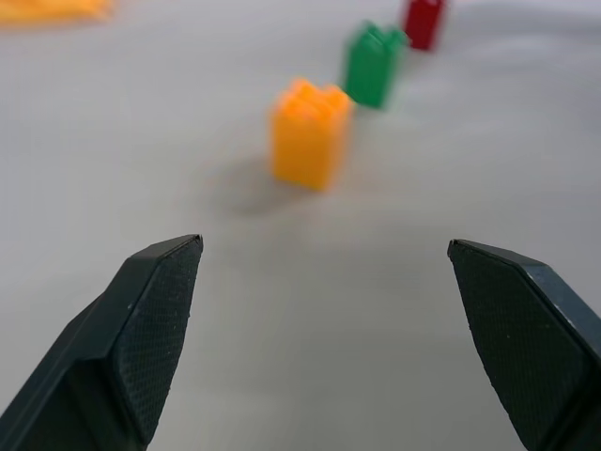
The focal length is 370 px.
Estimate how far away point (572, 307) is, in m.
0.064
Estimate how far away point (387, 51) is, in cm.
22.7
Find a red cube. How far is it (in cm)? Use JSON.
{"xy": [426, 19], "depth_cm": 29.5}
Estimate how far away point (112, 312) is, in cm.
6.3
